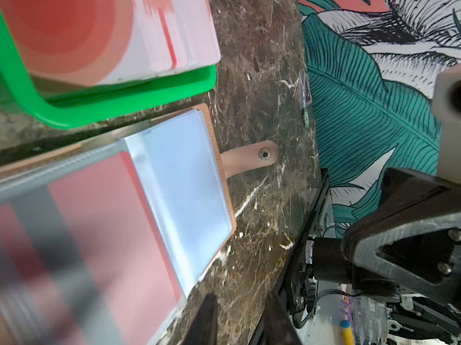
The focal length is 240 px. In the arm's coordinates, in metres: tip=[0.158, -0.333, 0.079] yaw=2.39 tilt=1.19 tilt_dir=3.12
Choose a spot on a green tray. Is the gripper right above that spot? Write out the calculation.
Green tray: pixel (5, 78)
Where the gripper would land: (142, 287)
Error right in the picture ≈ -0.071 m
Error up in the picture ≈ 0.061 m
Picture right, in the arm's axes = (cos(yaw), sin(yaw)) = (cos(2.39), sin(2.39)) = (-0.731, 0.683)
Picture up, in the arm's axes = (-sin(yaw), cos(yaw)) = (-0.683, -0.731)
Move = error right × picture right + error up × picture up = -0.071 × (-0.731, 0.683) + 0.061 × (-0.683, -0.731) = (0.010, -0.093) m
Goal = tip + move = (0.158, -0.333) + (0.010, -0.093) = (0.168, -0.426) m
Distance to move = √(0.010² + (-0.093)²) = 0.094 m
Lined up (within 0.02 m)? 0.094 ≥ 0.02, so no
